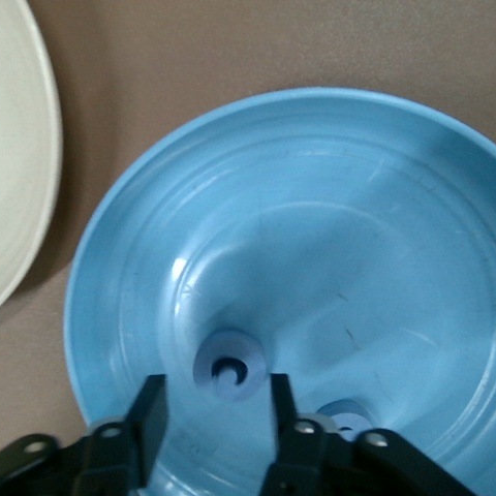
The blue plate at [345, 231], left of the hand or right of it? Right, I think.
